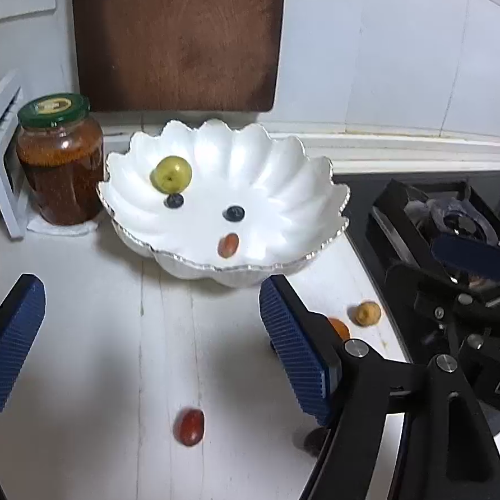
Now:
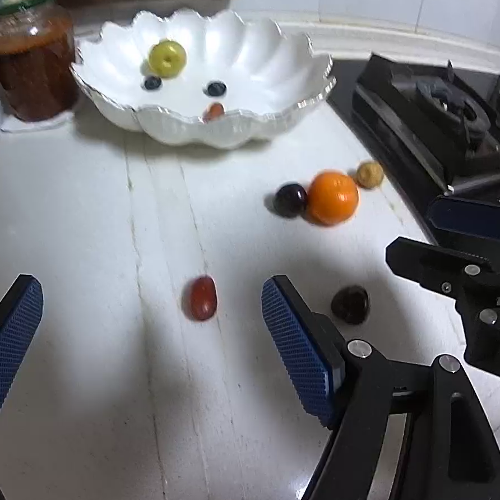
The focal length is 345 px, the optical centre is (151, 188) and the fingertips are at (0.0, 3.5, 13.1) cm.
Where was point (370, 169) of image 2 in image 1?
[368, 310]
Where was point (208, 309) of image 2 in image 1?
[195, 437]
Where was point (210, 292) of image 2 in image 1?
[199, 423]
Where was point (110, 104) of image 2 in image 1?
[131, 240]
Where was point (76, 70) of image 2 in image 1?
[101, 191]
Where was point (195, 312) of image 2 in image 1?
[184, 439]
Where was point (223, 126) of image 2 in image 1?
[232, 274]
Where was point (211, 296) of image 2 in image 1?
[199, 427]
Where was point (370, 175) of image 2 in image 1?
[367, 315]
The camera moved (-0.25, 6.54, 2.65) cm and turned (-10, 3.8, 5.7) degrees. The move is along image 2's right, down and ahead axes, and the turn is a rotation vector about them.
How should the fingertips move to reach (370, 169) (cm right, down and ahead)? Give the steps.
In image 1: (368, 310)
Lens distortion: too large to triangulate
Estimated depth ~ 26.9 cm
Right of the camera ~ 20.1 cm
Down from the camera ~ -1.7 cm
From the fingertips = (right, down, depth) - fingertips = (20.1, -1.7, 26.9) - (0.0, 3.5, 13.1) = (20.1, -5.2, 13.8) cm
Between the fingers? no
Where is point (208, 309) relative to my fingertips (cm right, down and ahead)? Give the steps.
In image 1: (195, 437)
Lens distortion: too large to triangulate
Estimated depth ~ 20.7 cm
Right of the camera ~ 3.6 cm
Down from the camera ~ 7.7 cm
From the fingertips = (right, down, depth) - fingertips = (3.6, 7.7, 20.7) - (0.0, 3.5, 13.1) = (3.6, 4.2, 7.6) cm
Between the fingers? no
